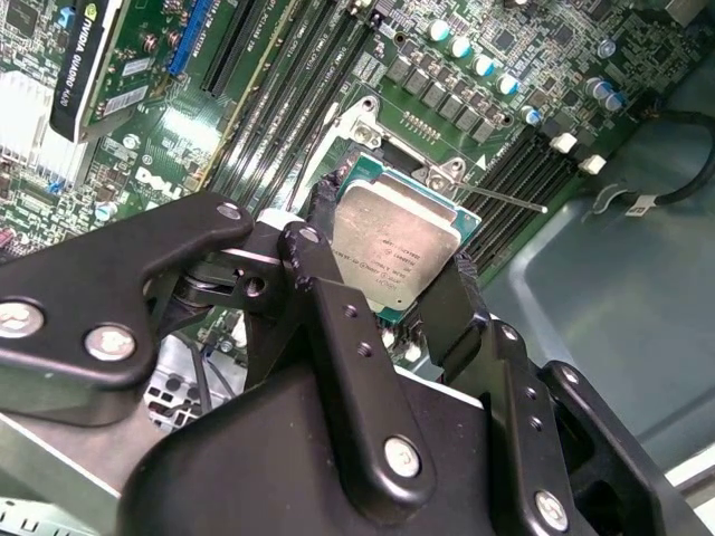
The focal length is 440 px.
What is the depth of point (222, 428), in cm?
6.0
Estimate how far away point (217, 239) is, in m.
0.095
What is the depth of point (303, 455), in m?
0.063
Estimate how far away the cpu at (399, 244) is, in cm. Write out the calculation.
Physical size ~ 4.3 cm
Edge pixels: (336, 200), (439, 272)
Size in the image = sqrt((439 - 336)**2 + (272 - 200)**2) = 126 px
Distance from the camera = focal length * physical size / size in the image = 440 * 4.3 / 126 = 15.0 cm
